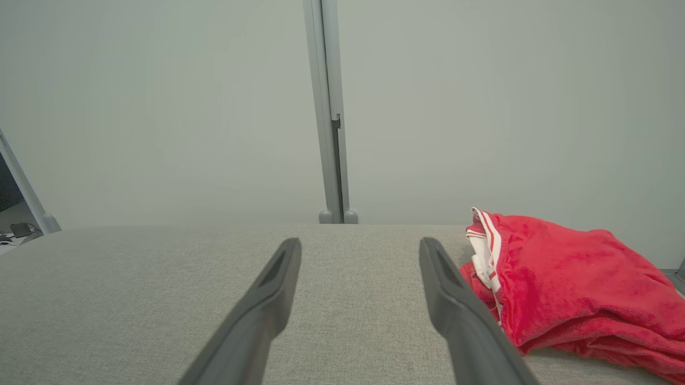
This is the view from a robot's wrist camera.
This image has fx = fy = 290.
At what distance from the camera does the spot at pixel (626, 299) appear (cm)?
Estimated at 22.0 cm.
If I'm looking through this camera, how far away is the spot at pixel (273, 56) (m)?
It's 0.720 m away.
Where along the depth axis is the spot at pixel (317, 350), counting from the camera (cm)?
Close to 25.9 cm.
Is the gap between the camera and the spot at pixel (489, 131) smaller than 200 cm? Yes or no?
yes
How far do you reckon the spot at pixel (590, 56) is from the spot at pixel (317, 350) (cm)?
~78.9 cm
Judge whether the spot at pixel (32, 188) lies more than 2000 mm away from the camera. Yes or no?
no
